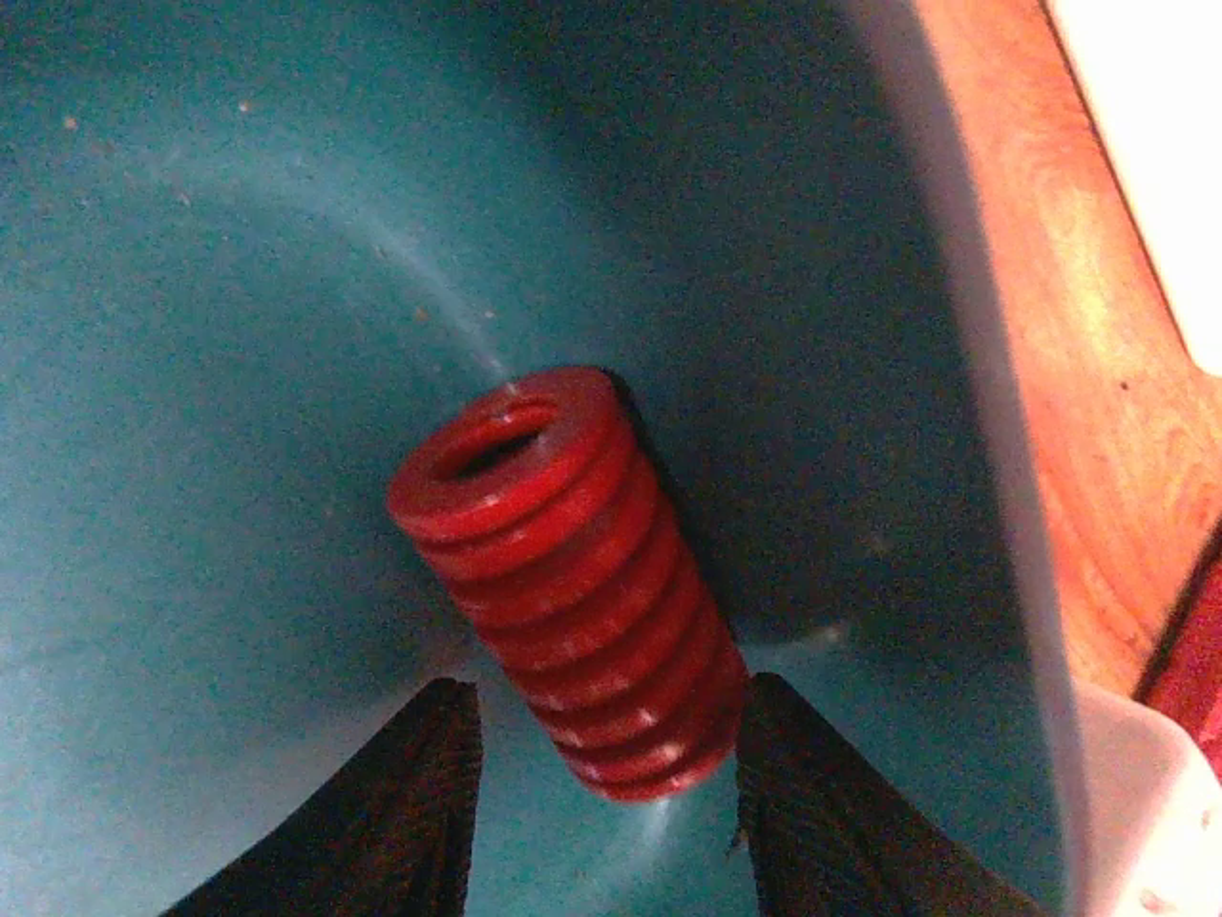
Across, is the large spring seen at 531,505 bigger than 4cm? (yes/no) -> No
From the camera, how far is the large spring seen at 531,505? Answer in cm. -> 7.9cm
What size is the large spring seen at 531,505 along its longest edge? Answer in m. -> 0.055m
